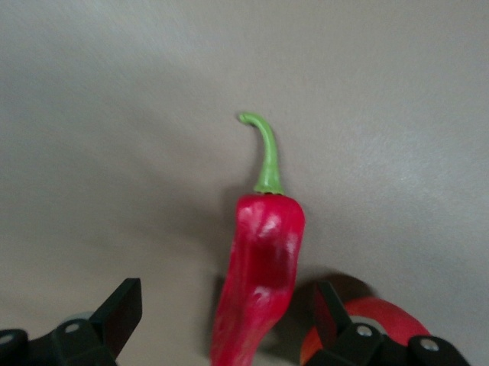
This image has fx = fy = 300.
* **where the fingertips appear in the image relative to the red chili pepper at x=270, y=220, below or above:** below
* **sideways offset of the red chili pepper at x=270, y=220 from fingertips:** right by 23 mm
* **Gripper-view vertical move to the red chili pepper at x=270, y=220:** up
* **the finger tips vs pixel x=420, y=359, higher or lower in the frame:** higher
